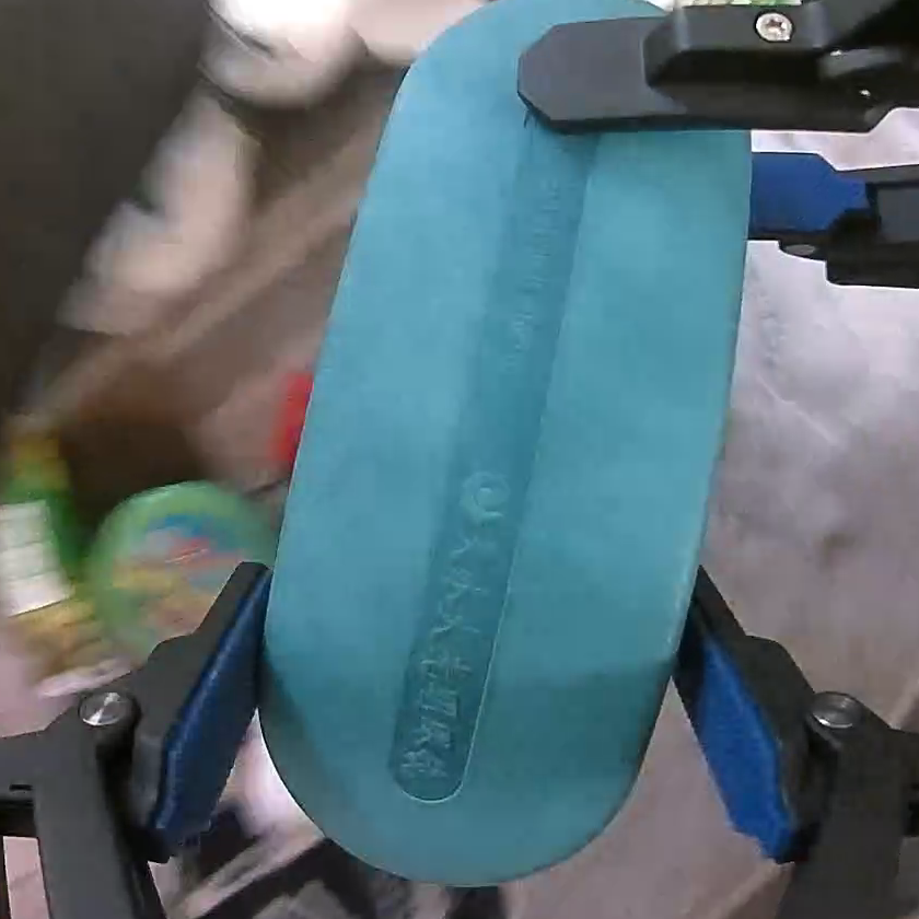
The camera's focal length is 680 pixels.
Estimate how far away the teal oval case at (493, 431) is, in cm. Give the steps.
Real size ≈ 6.1 cm
Opposite edges: (312, 391), (710, 479)
Apparent size = √((710 − 312)² + (479 − 391)²) = 408 px
Distance = focal length × real size ÷ apparent size = 680 × 6.1 ÷ 408 = 10.2 cm
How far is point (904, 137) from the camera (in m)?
0.249
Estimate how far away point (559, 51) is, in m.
0.097
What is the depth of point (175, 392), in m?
0.225
